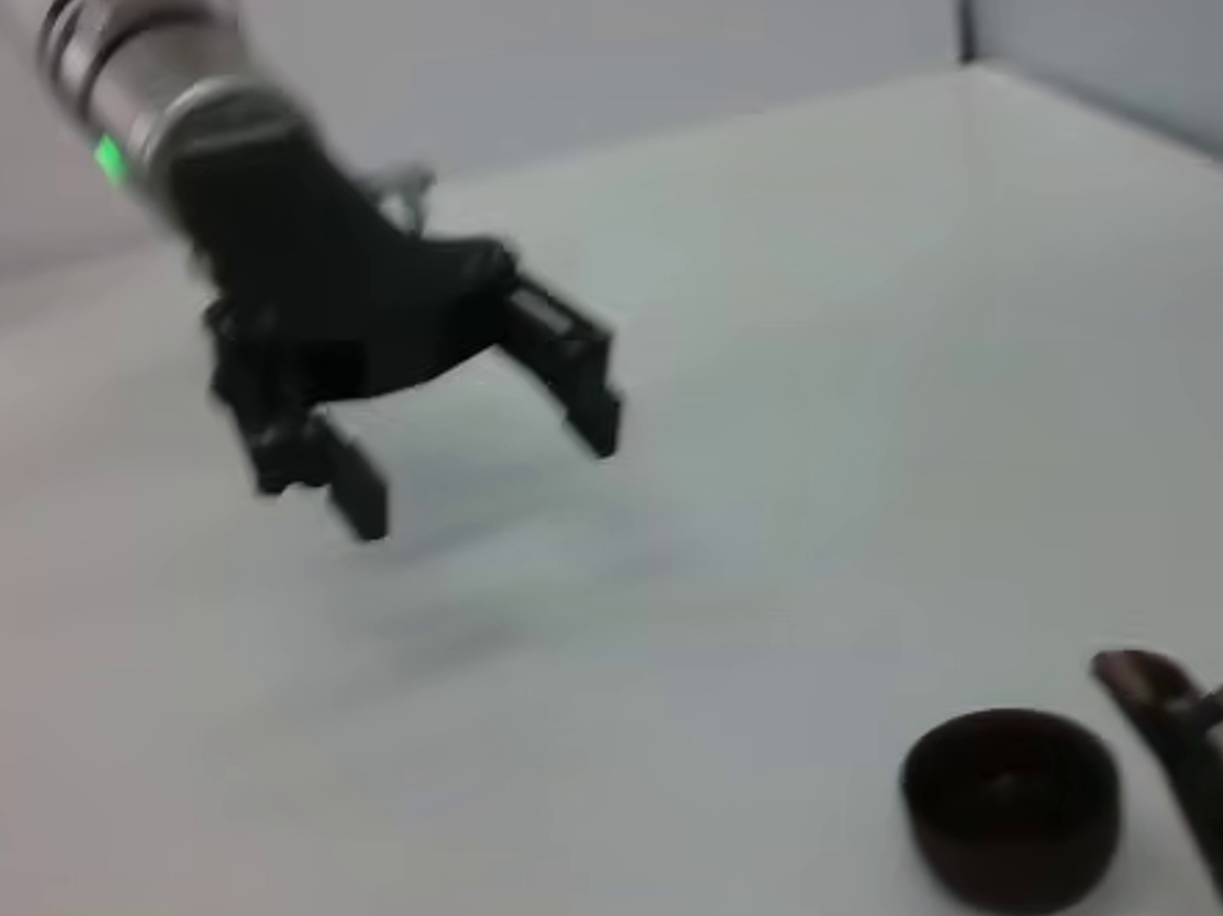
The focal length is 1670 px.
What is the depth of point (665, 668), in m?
0.502
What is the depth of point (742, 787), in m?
0.449
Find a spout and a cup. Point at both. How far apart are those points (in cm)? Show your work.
Spout: pixel (1216, 759), depth ≈ 28.6 cm
Cup: pixel (1014, 806), depth ≈ 41.3 cm
Gap across the image ≈ 3.6 cm
Depth gap = 41.3 − 28.6 = 12.7 cm
Straight-line distance = √(gap across the image² + depth gap²) = √(3.6² + 12.7²) = 13.2 cm
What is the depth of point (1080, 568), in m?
0.524
